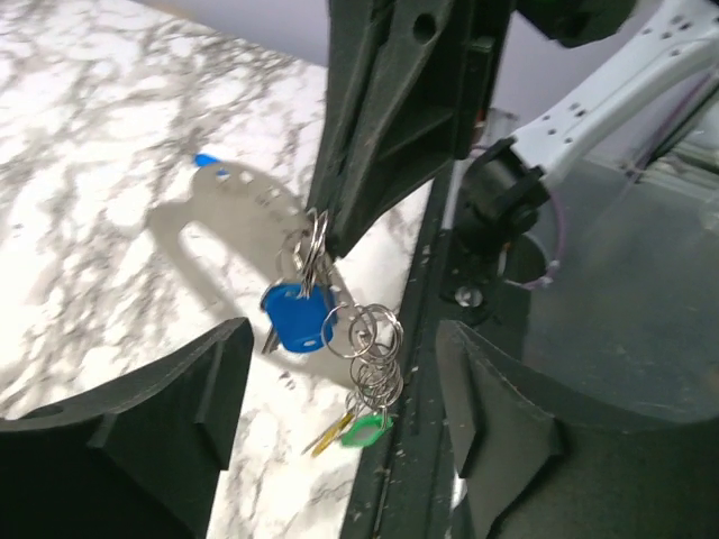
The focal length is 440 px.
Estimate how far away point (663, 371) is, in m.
0.529
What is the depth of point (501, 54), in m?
0.178
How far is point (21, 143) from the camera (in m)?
0.523
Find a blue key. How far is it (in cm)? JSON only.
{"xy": [298, 317], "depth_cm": 15.5}
